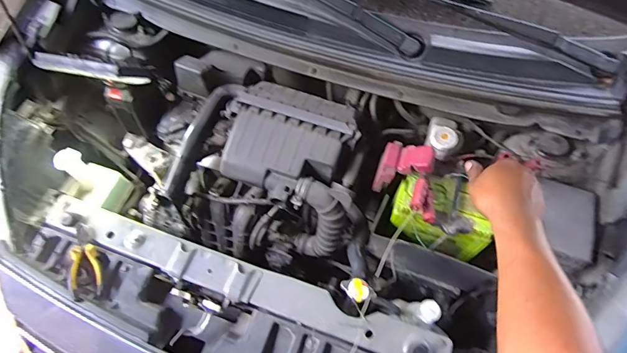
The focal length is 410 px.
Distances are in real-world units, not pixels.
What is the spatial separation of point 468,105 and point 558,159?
0.25m

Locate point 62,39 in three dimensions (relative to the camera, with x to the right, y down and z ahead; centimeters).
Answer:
(-64.7, -35.4, 105.5)

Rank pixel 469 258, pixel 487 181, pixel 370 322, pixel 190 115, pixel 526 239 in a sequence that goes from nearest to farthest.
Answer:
1. pixel 526 239
2. pixel 487 181
3. pixel 370 322
4. pixel 469 258
5. pixel 190 115

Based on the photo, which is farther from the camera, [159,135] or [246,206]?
[159,135]

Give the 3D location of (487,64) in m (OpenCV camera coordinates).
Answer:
(0.341, -0.219, 0.802)

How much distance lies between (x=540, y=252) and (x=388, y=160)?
41.7 centimetres

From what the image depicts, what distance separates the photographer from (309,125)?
2.782 ft

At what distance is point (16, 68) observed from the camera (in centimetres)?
96.5

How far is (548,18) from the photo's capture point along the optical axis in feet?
2.73

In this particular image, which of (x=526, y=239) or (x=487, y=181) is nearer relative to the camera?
(x=526, y=239)

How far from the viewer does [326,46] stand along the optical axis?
876 millimetres

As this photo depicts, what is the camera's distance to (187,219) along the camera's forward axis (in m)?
0.96

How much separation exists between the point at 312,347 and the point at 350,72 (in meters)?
0.57

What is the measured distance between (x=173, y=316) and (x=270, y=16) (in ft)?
2.14

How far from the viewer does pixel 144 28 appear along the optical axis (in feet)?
3.61

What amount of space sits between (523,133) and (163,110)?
88.2 cm

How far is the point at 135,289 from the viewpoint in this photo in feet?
2.63

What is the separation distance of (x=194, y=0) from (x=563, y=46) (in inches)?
30.94

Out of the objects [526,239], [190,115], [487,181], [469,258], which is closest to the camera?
[526,239]

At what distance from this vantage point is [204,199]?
38.03 inches

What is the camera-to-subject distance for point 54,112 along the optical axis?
41.49 inches

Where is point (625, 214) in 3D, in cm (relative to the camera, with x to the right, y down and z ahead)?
(59.9, 7.3, 78.6)
